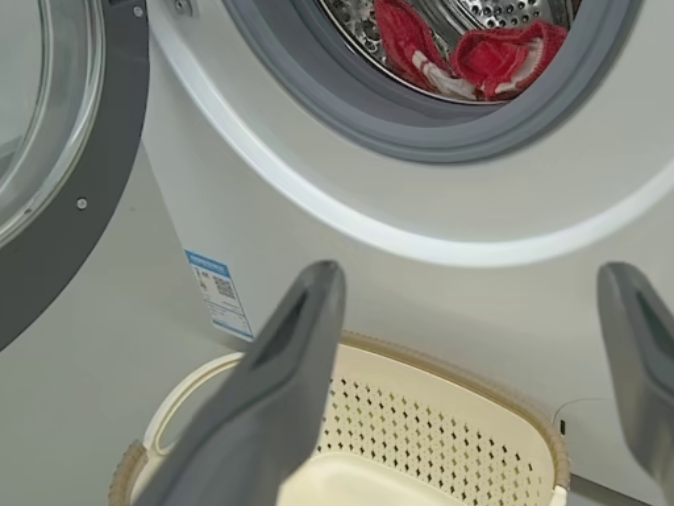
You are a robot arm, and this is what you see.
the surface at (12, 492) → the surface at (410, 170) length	46.5 centimeters
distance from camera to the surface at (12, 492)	63.2 centimeters
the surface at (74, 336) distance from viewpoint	80.3 centimeters
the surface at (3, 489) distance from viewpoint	63.6 centimeters
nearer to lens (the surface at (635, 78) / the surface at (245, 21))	the surface at (635, 78)
